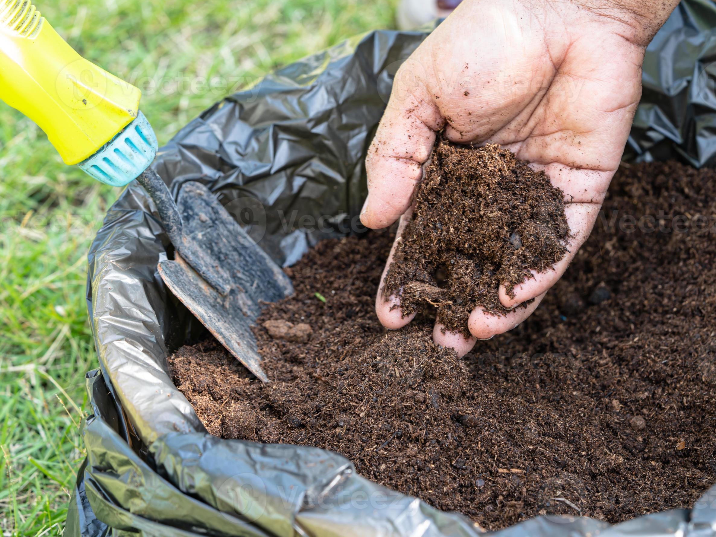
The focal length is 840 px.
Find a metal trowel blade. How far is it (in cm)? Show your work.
Position in the image: (228, 268)
Opposite edges: (187, 182), (265, 381)
Apparent size = sqrt((265 - 187)**2 + (381 - 182)**2) = 214 px
Real size ~ 10.5 cm
Distance = focal length * real size / apparent size = 840 * 10.5 / 214 = 41.2 cm
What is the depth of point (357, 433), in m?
0.341
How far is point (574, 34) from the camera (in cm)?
38.9
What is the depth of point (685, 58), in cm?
45.3
